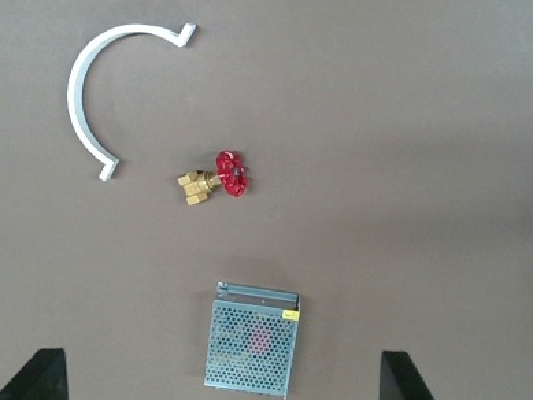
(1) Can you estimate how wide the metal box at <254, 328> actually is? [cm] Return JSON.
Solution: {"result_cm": 9.8}
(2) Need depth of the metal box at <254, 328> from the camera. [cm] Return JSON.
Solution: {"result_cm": 61.2}
